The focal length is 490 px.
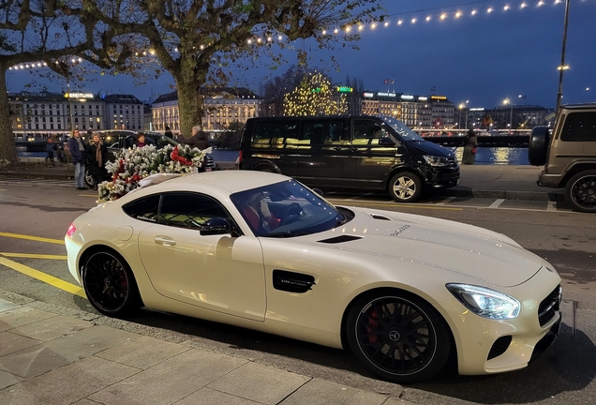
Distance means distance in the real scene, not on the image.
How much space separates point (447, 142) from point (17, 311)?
5625 centimetres

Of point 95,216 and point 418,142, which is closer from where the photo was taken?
point 95,216

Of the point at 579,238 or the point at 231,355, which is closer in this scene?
the point at 231,355

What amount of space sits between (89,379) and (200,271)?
1128mm

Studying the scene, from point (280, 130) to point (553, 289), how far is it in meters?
9.80

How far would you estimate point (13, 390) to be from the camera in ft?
10.0

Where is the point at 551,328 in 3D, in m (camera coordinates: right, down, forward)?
(1.71, 0.85, 3.29)

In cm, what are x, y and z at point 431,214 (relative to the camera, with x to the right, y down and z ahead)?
(268, 23, 976)

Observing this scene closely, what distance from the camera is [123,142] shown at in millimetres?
16625

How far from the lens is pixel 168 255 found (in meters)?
4.12

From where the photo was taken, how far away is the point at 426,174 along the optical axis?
37.1 feet

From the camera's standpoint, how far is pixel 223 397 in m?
2.89

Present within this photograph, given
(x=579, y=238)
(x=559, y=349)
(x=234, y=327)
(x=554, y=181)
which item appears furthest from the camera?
(x=554, y=181)

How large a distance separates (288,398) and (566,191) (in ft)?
30.1

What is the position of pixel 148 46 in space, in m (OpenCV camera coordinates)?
(-6.47, -6.76, 21.09)

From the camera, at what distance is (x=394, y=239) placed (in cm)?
373

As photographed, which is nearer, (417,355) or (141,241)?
(417,355)

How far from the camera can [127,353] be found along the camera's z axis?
356 cm

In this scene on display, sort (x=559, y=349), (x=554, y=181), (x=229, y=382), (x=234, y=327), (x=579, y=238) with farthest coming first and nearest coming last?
(x=554, y=181)
(x=579, y=238)
(x=234, y=327)
(x=559, y=349)
(x=229, y=382)

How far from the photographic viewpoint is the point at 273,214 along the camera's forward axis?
13.7 feet

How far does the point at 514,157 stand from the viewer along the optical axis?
1276 inches

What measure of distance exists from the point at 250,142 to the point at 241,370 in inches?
396

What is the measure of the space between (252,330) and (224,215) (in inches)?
40.5
